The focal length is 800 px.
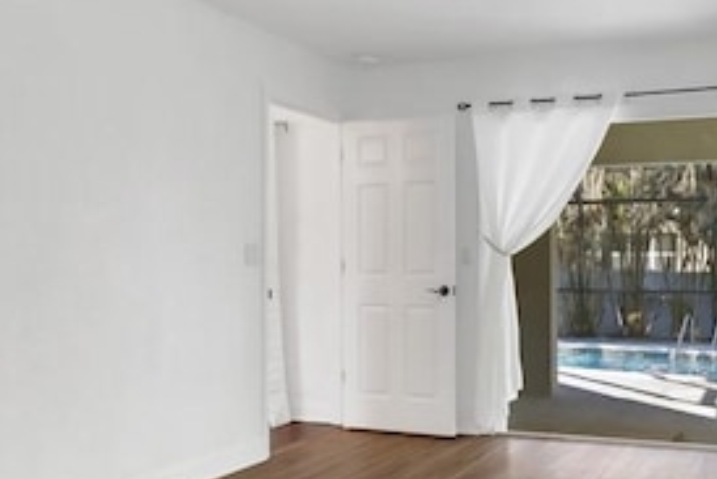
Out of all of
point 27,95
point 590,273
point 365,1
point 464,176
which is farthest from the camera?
point 590,273

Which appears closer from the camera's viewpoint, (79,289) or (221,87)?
(79,289)

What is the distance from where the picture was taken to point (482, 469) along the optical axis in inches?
170

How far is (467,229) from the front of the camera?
5.36 meters

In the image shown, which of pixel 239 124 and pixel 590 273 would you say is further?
pixel 590 273

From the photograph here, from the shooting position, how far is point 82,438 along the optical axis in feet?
12.5

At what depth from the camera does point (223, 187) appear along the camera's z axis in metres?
4.64

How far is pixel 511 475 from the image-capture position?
13.7 feet

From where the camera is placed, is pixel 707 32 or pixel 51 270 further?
pixel 707 32

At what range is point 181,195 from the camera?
438 cm

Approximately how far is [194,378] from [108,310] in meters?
0.67

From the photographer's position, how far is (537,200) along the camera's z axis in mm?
5062

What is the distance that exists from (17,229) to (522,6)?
2609 millimetres

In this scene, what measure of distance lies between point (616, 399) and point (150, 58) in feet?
15.9

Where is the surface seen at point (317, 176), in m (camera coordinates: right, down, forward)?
(-0.25, -0.44, 6.01)

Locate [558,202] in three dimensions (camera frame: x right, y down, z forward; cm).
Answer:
(129, -24, 502)

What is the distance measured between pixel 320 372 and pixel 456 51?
2.46 meters

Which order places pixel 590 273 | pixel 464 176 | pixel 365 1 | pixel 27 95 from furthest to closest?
pixel 590 273 > pixel 464 176 > pixel 365 1 > pixel 27 95

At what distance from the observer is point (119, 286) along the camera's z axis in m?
4.02

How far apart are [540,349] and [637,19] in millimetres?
3912

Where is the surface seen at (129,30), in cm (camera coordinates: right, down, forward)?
(-101, -96, 412)

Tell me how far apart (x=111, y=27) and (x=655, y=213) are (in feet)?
19.9

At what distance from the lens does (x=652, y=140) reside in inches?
274
